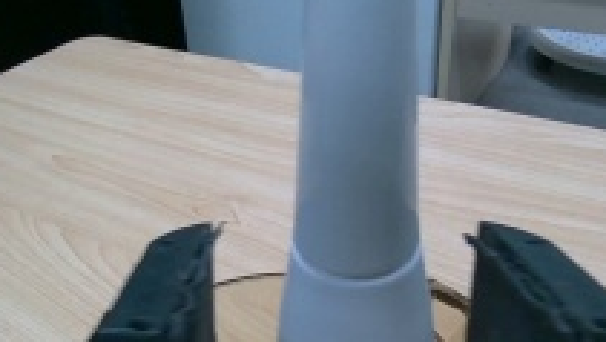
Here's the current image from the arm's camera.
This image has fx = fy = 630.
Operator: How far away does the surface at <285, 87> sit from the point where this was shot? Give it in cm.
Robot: ~48.6 centimetres.
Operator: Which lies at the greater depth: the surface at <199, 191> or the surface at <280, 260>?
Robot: The surface at <199, 191>.
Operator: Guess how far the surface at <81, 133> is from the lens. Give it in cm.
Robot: ~44.1 centimetres.
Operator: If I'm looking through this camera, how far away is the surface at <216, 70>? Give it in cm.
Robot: ~51.9 centimetres.
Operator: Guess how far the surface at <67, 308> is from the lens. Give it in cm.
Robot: ~28.8 centimetres.
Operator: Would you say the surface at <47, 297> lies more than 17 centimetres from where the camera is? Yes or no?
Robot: Yes.
